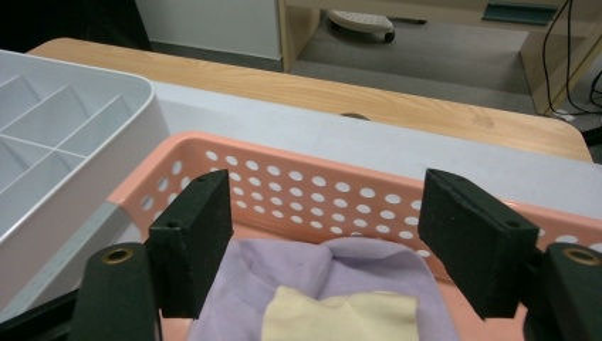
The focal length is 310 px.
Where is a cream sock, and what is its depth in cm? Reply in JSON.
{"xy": [341, 316], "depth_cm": 16.3}
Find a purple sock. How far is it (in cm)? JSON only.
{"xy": [341, 267], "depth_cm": 21.6}
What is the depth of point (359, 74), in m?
1.48
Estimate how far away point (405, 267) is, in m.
0.20
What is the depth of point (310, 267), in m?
0.20
